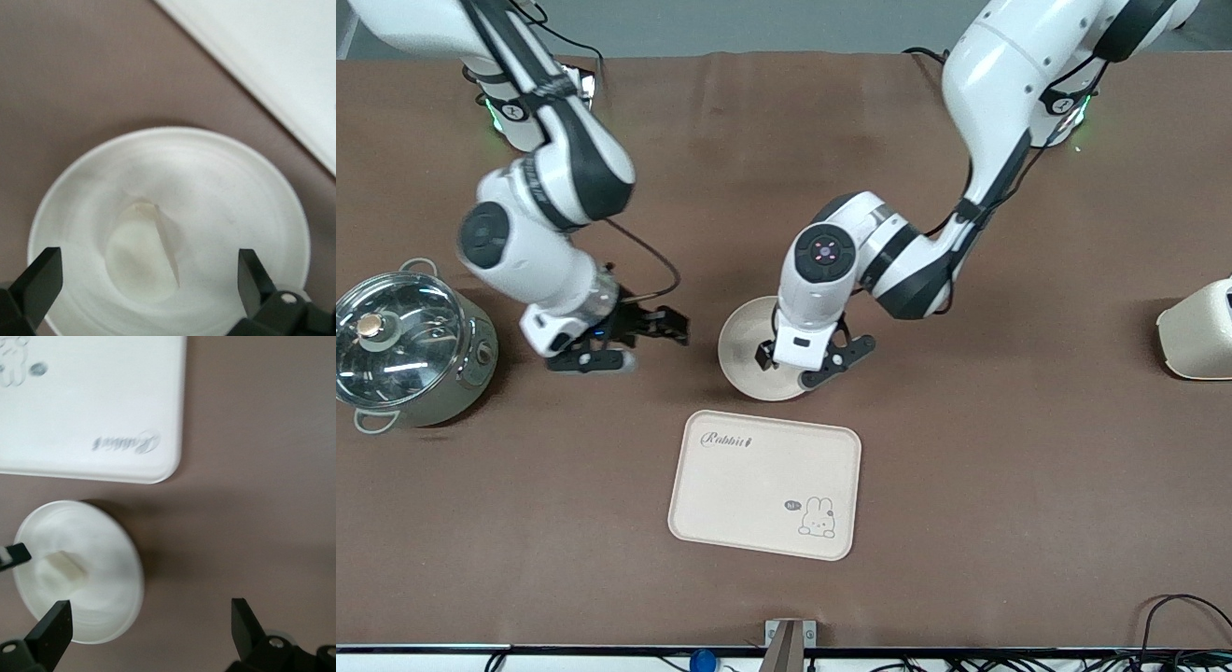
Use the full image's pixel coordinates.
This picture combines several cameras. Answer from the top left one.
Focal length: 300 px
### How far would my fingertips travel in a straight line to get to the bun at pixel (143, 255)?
Approximately 4.1 centimetres.

